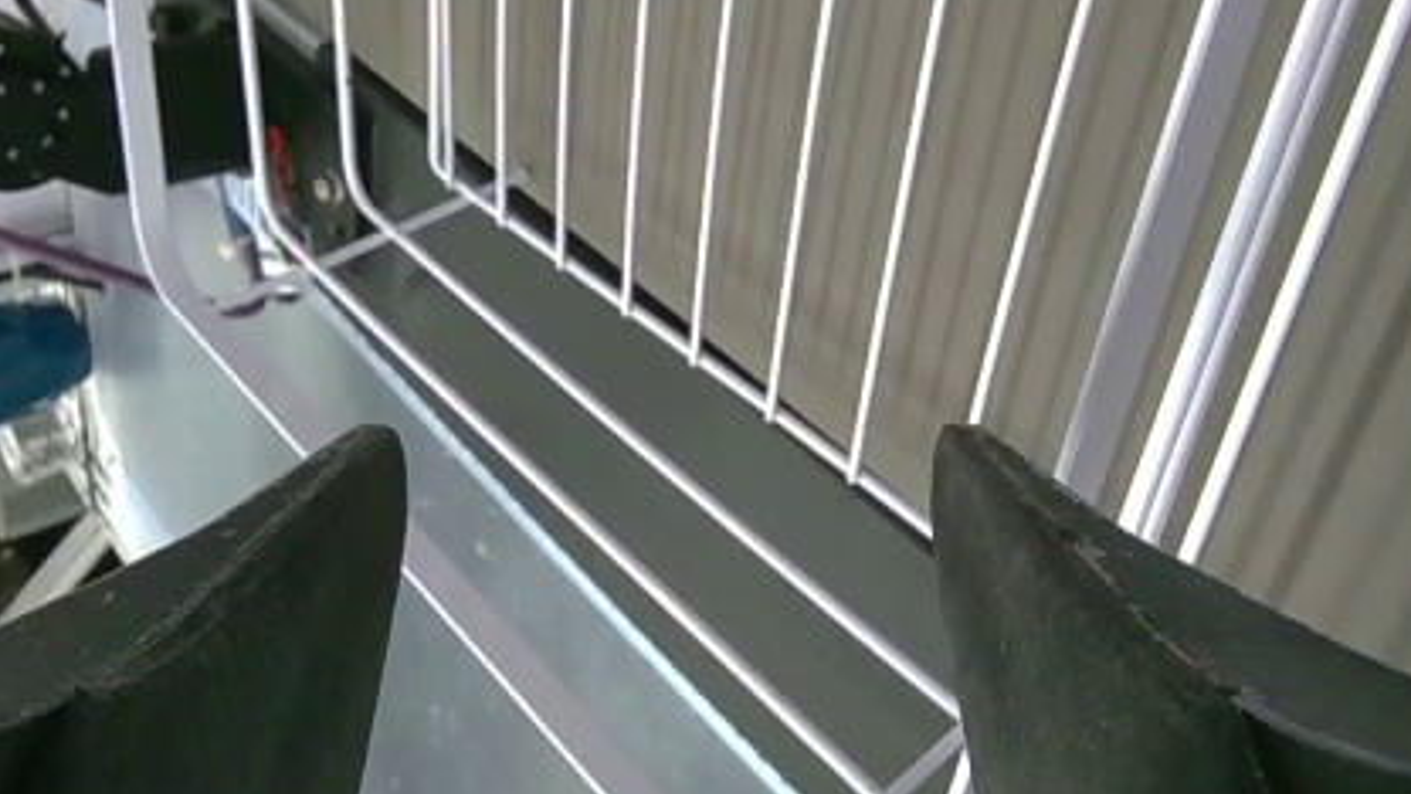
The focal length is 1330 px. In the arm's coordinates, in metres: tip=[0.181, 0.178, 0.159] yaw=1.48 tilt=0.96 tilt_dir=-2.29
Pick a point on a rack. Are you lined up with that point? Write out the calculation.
Rack: at (513, 5)
Spot straight below the gripper: (1285, 196)
Gap right in the image ≈ -0.251 m
Gap up in the image ≈ 0.000 m
Image right, in the arm's axes = (cos(yaw), sin(yaw)) = (cos(1.48), sin(1.48)) = (0.091, 0.996)
Image up, in the arm's axes = (-sin(yaw), cos(yaw)) = (-0.996, 0.091)
Move = gap right × image right + gap up × image up = -0.251 × (0.091, 0.996) + 0.000 × (-0.996, 0.091) = (-0.023, -0.250) m
New position = tip + move = (0.181, 0.178) + (-0.023, -0.250) = (0.158, -0.072) m
Distance to move = √((-0.023)² + (-0.250)²) = 0.251 m
Lined up (within 0.02 m)? 0.251 ≥ 0.02, so no
